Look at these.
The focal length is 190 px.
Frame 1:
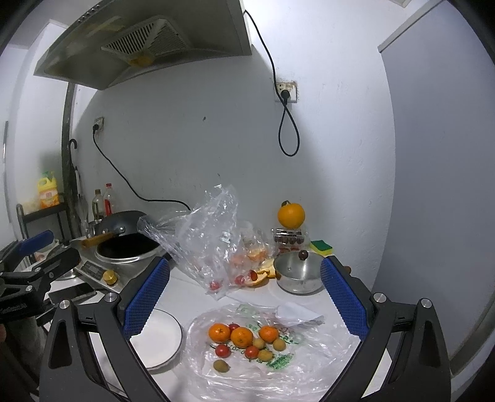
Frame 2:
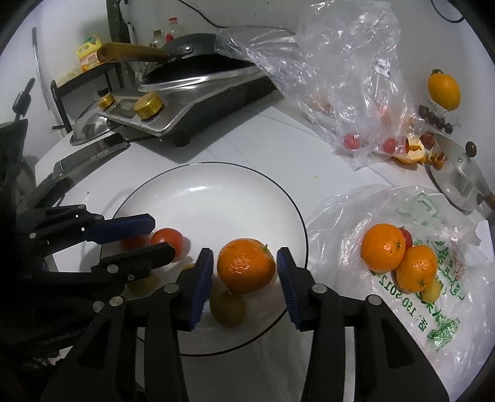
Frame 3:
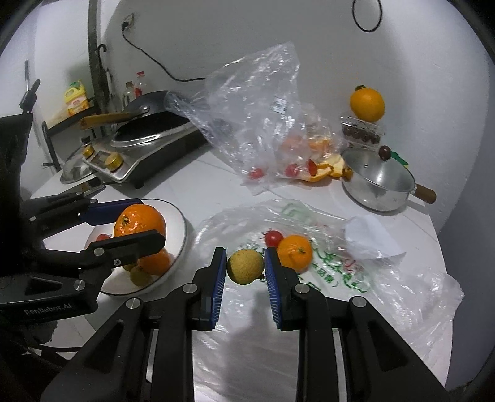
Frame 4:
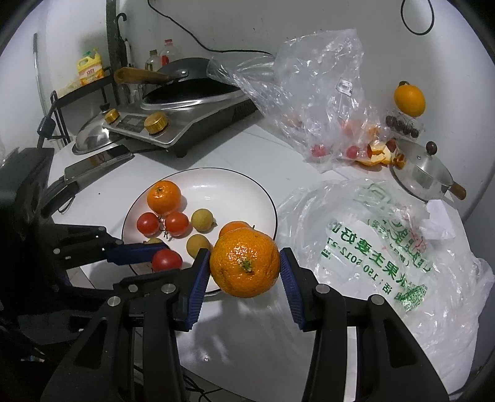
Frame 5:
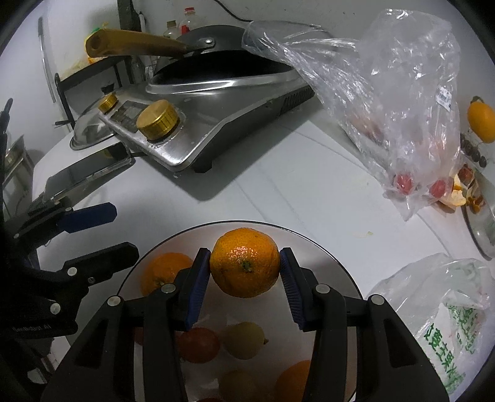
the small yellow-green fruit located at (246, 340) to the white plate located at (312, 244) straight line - 7.8 cm.
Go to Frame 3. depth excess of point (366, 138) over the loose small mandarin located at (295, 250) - 19.4 cm.
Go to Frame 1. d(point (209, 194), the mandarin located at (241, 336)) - 42.1 cm.
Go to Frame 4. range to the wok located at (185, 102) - 33.4 cm.
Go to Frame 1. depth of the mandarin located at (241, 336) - 30.9 cm.
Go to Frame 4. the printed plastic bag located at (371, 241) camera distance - 20.7 cm.
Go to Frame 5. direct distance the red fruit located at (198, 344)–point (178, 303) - 4.3 cm.
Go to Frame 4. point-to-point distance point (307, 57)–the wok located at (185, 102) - 24.8 cm.
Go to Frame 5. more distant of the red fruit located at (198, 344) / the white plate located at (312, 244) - The white plate.
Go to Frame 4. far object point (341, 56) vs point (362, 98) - Point (362, 98).
